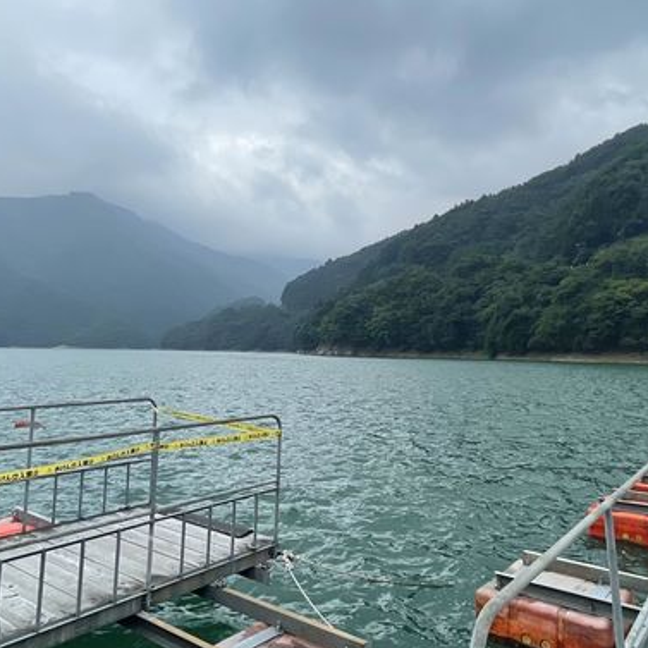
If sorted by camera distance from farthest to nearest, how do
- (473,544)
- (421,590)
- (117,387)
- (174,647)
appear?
(117,387), (473,544), (421,590), (174,647)

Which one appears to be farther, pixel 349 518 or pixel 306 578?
pixel 349 518

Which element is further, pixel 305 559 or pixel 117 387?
pixel 117 387

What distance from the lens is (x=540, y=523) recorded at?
15.5 meters

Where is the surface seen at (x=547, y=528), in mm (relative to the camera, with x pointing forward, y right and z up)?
(15077, 5214, -4756)

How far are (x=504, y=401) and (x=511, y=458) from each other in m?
20.1

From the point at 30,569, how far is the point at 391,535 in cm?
866

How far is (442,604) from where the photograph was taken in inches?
432

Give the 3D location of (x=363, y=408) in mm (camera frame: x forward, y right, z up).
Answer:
(40731, 2526, -5412)

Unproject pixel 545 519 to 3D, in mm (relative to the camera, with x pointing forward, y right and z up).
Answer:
(15782, 5423, -4775)

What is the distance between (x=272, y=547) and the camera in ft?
31.2

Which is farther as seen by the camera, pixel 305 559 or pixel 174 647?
pixel 305 559

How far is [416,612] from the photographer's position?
418 inches

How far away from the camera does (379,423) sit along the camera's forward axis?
1314 inches

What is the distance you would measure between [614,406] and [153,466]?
36.0 meters

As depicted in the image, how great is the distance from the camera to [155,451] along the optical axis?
809 centimetres

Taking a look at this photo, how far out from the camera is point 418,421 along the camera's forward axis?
33773mm

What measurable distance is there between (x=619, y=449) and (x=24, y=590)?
22.9 metres

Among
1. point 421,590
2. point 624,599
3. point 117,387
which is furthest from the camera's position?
point 117,387

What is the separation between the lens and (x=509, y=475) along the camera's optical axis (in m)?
20.7

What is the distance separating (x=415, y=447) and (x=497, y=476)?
19.1ft

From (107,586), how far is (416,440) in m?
21.2

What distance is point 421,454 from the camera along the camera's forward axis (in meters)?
24.5
